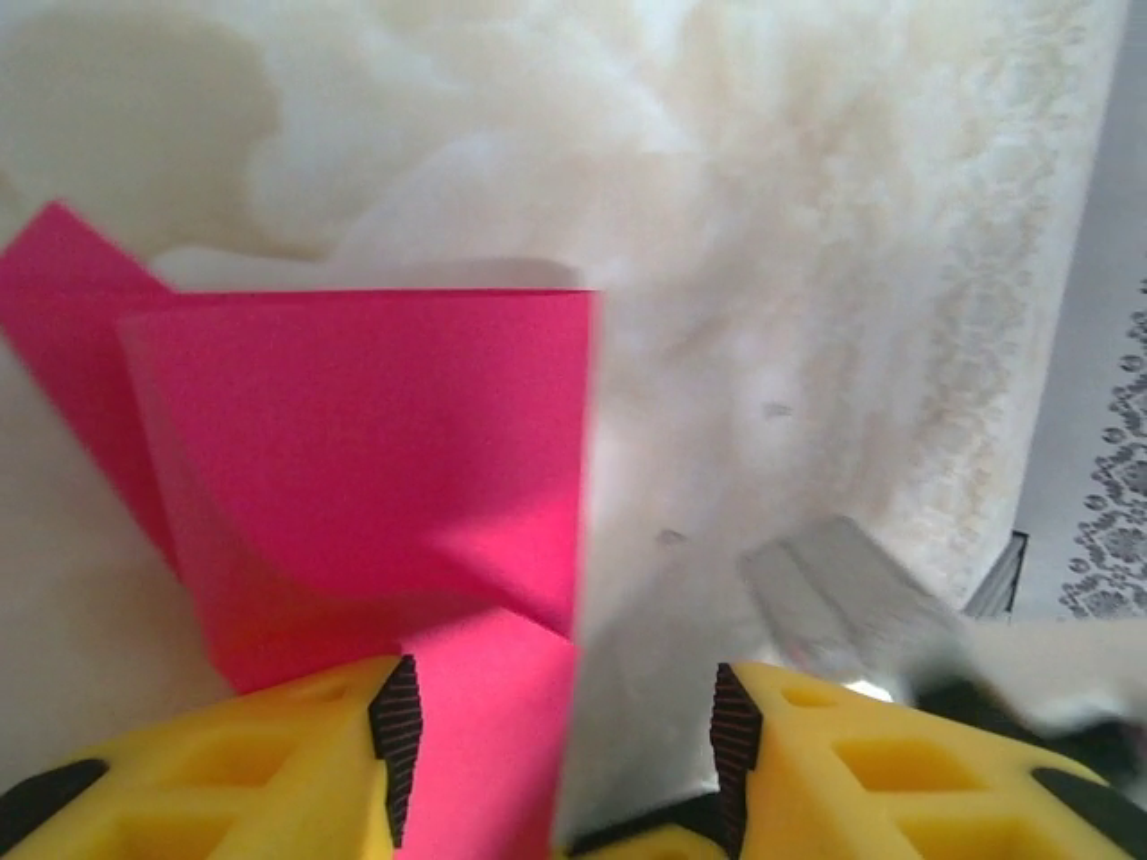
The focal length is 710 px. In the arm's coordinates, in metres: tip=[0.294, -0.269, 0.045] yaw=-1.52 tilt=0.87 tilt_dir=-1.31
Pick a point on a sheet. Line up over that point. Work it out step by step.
Sheet: at (377, 448)
Spot straight below the gripper: (479, 644)
Offset right in the picture ≈ -0.014 m
Offset up in the picture ≈ 0.034 m
Picture right, in the arm's axes = (cos(yaw), sin(yaw)) = (cos(-1.52), sin(-1.52)) = (0.051, -0.999)
Picture up, in the arm's axes = (-sin(yaw), cos(yaw)) = (0.999, 0.051)
Move = offset right · picture right + offset up · picture up = -0.014 · (0.051, -0.999) + 0.034 · (0.999, 0.051) = (0.033, 0.016) m
New position = tip + move = (0.294, -0.269) + (0.033, 0.016) = (0.327, -0.253) m
Length of the move = √(0.033² + 0.016²) = 0.037 m
Lined up already (within 0.02 m)? 0.037 ≥ 0.02, so no
